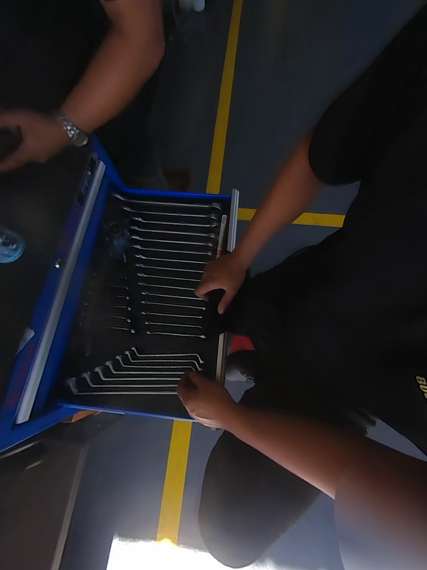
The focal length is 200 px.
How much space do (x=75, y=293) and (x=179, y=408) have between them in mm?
399

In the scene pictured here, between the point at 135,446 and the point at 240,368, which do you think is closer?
the point at 240,368

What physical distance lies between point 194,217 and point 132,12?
1.289ft

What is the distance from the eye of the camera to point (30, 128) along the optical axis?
0.402m

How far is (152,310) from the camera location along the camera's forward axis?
515 mm

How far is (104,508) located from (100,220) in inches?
69.87

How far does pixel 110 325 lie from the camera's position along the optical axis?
1.679ft

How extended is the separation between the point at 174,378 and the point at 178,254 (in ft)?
1.059

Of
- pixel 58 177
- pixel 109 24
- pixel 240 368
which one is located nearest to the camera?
pixel 109 24

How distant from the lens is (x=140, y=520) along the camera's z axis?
1328 millimetres

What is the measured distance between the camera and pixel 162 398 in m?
0.452

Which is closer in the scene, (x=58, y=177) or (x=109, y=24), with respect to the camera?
(x=109, y=24)

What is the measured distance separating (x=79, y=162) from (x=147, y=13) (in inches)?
12.56

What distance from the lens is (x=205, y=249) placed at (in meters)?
0.557

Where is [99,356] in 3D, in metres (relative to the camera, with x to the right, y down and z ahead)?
(-0.281, 0.176, 0.487)

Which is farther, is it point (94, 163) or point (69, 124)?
point (94, 163)

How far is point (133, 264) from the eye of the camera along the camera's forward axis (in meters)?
0.543

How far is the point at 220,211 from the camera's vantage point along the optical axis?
572 mm

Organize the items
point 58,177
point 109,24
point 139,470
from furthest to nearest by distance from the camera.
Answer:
point 139,470 → point 58,177 → point 109,24

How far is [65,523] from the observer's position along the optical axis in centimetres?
110.4

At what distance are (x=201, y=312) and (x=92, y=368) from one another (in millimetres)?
294

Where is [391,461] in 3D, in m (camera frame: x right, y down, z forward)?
(0.250, 0.247, 0.277)

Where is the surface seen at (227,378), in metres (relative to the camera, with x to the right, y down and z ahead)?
(0.056, 0.371, 0.785)
